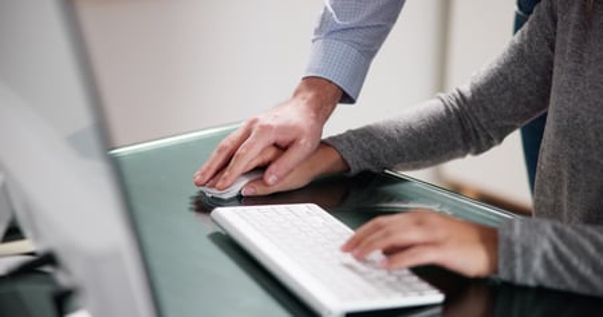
distance from camera to the white computer mouse? Round it. -> 150 cm
